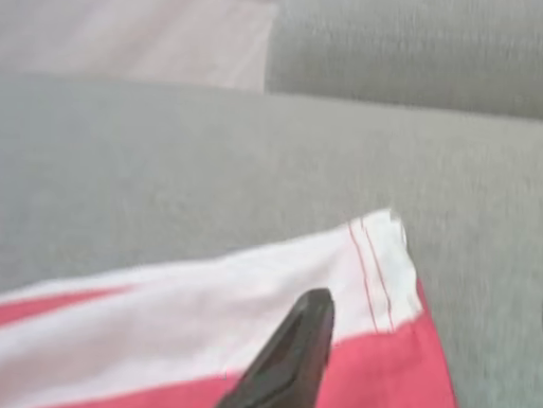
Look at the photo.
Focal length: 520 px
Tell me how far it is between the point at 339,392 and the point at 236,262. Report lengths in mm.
68 millimetres

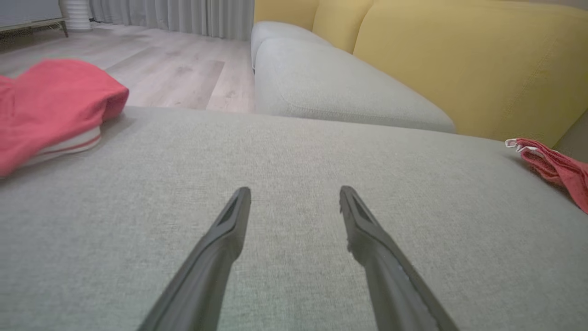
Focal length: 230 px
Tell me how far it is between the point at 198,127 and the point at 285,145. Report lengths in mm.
116 millimetres

